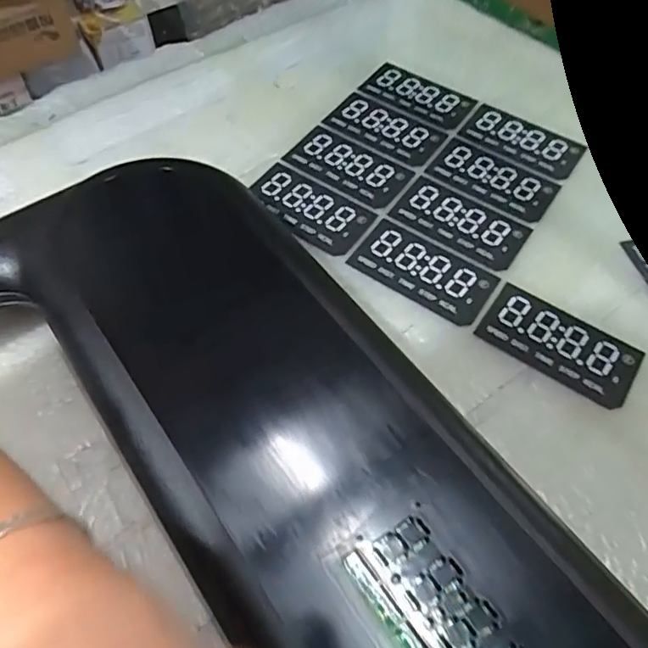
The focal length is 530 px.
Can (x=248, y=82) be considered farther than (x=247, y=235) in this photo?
Yes

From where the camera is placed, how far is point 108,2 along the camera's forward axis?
1590 millimetres

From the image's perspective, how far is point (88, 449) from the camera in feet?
0.950

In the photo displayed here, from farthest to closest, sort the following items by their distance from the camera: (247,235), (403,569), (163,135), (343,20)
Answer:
(343,20) > (163,135) > (247,235) > (403,569)

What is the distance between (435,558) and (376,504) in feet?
0.103

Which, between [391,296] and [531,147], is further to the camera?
[531,147]

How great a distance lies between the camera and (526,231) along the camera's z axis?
373mm

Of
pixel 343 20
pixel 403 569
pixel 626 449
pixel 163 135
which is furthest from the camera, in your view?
pixel 343 20

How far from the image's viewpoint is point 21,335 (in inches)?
12.82

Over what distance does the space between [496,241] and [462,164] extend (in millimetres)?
78

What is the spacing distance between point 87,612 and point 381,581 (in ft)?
0.358

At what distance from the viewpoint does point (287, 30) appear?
499mm

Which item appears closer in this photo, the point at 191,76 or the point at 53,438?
the point at 53,438

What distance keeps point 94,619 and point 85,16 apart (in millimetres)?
1865

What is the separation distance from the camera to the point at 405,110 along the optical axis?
43.9 cm

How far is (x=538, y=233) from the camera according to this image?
1.215ft

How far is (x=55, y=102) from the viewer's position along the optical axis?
0.443 meters

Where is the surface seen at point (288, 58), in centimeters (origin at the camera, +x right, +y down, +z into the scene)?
(-3.2, -24.0, 47.7)

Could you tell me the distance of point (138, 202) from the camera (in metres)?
0.335

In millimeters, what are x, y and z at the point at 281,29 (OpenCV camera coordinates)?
(-40, -278, 498)

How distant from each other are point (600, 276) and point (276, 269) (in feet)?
0.725

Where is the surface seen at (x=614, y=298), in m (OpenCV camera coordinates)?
(0.189, -0.016, 0.343)

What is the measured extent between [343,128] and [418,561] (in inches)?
13.12
